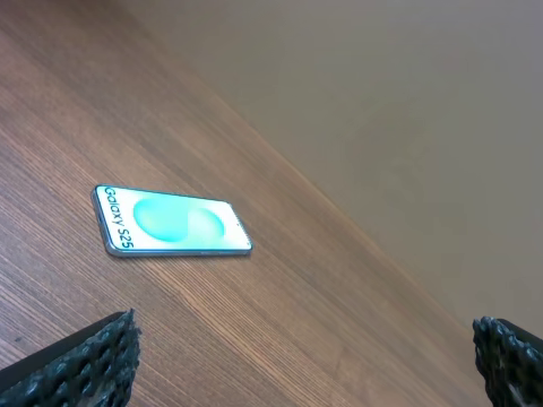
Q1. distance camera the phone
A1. approximately 0.314 m

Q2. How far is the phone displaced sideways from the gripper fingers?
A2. left: 0.135 m

